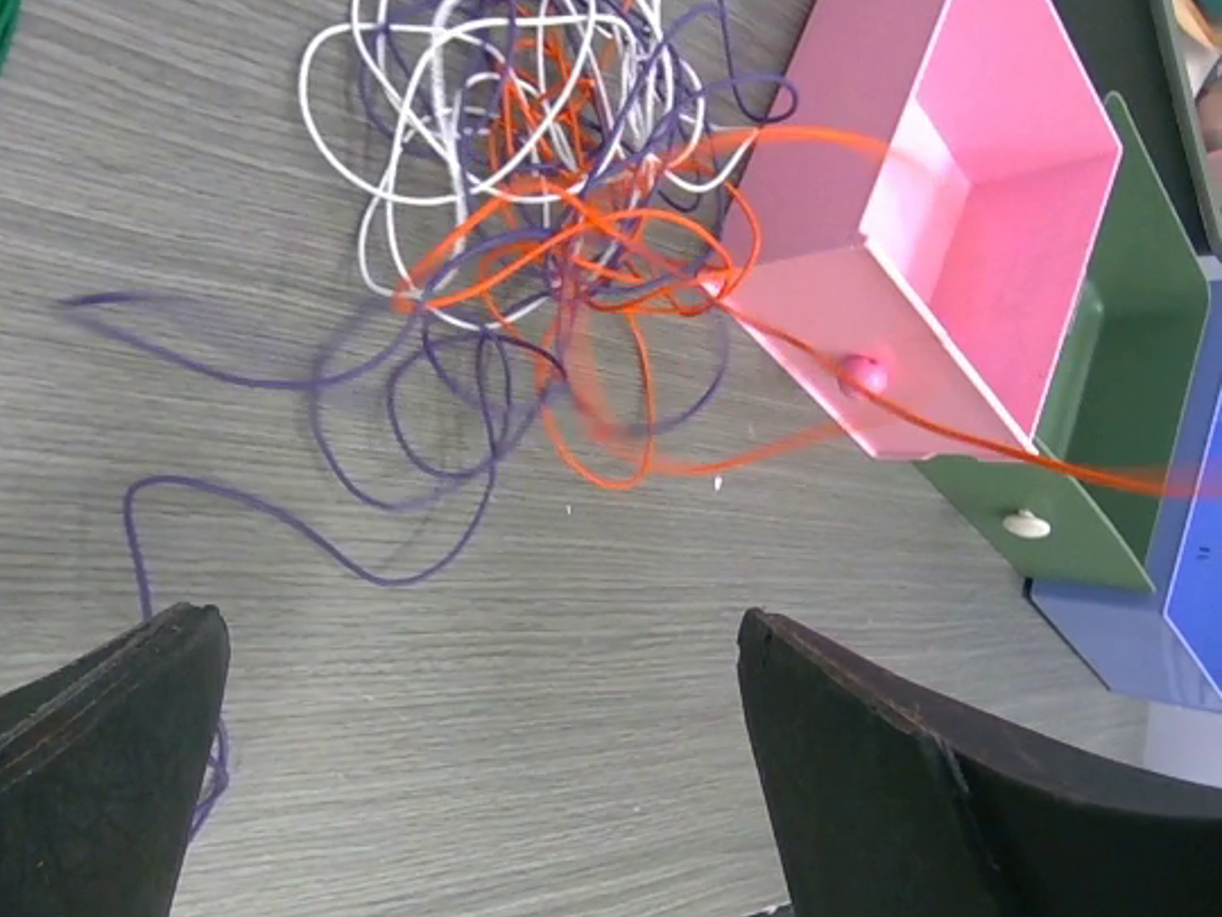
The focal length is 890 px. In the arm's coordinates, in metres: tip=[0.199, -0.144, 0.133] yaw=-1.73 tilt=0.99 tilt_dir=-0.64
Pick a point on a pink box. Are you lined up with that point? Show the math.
Pink box: at (928, 263)
Where the gripper would land if lowered vertically: (229, 569)
Offset right in the image ≈ 0.349 m
Offset up in the image ≈ 0.134 m
Image right, in the arm's axes = (cos(yaw), sin(yaw)) = (cos(-1.73), sin(-1.73)) = (-0.159, -0.987)
Image up, in the arm's axes = (-sin(yaw), cos(yaw)) = (0.987, -0.159)
Move = offset right · image right + offset up · image up = 0.349 · (-0.159, -0.987) + 0.134 · (0.987, -0.159) = (0.077, -0.366) m
Goal = tip + move = (0.199, -0.144) + (0.077, -0.366) = (0.276, -0.510) m
Length of the move = √(0.077² + (-0.366)²) = 0.374 m
Lined up (within 0.02 m)? 0.374 ≥ 0.02, so no
